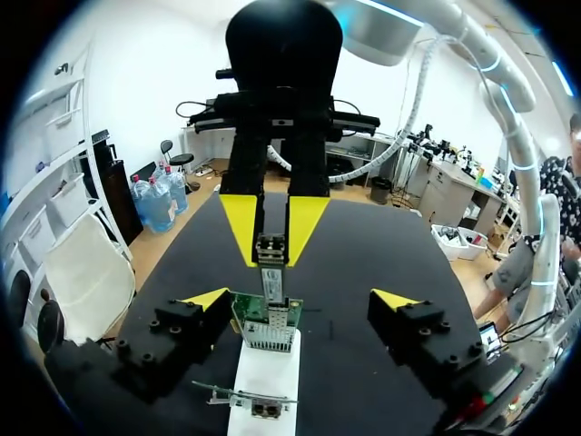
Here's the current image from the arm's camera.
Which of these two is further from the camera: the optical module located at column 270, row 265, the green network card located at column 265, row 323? the green network card
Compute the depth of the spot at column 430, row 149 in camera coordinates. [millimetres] 1547 mm
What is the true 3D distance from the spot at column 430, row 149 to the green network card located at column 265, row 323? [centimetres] 215.6 cm
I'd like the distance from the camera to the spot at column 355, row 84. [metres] 2.102 m
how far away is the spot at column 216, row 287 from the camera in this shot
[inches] 11.6 in
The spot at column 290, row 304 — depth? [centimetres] 14.1 cm
